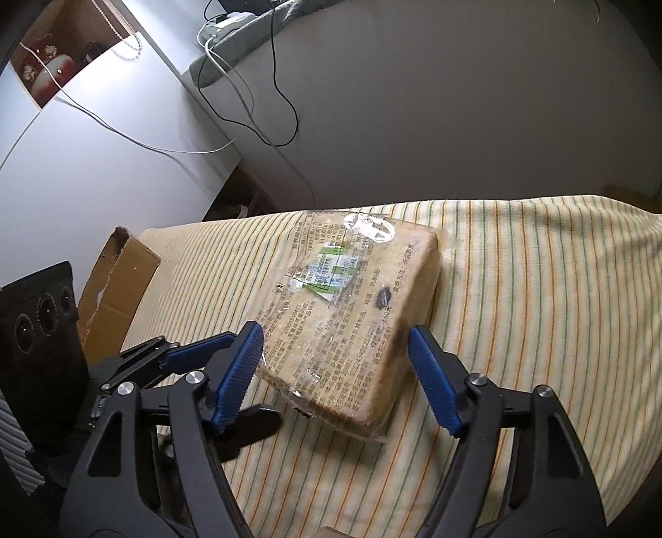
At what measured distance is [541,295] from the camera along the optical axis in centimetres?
10.7

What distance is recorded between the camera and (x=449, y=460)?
0.089 meters

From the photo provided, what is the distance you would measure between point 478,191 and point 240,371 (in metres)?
0.579

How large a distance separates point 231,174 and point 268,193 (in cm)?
13.9

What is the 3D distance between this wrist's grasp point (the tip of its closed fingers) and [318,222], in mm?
64

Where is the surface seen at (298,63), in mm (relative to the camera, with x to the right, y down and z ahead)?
(-62, -364, 363)

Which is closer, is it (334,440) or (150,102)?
(334,440)

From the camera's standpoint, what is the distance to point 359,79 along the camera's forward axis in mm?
369

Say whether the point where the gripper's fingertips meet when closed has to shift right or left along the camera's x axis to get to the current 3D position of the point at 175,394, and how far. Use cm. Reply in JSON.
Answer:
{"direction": "left", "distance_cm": 5.2}

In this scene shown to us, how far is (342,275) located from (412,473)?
0.374ft

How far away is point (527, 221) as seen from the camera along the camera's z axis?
0.127 m

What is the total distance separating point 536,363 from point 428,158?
47.6cm

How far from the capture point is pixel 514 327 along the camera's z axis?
0.354 feet

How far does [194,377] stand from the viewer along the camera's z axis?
72 millimetres

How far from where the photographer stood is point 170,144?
18.30 inches

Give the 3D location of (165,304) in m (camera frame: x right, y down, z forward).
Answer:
(-0.198, 0.052, 0.252)

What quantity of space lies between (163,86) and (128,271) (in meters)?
0.469

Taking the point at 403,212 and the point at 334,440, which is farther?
the point at 403,212

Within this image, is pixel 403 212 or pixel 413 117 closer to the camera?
pixel 403 212

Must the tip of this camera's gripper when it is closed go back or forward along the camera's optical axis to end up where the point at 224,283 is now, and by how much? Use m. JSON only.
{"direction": "forward", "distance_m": 0.094}

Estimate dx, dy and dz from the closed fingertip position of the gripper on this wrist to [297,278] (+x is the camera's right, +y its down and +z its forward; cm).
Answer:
(-2.1, -2.7, 1.3)

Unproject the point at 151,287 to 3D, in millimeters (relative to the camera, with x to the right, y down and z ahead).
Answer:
(-251, 37, 288)

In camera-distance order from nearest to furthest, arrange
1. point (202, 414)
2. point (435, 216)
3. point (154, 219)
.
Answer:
point (202, 414)
point (435, 216)
point (154, 219)

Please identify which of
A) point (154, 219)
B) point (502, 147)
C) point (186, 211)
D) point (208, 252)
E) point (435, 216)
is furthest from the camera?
point (186, 211)

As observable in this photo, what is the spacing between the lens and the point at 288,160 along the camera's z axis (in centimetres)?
61.1

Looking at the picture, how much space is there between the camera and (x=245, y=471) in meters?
0.125

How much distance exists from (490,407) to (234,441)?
0.096m
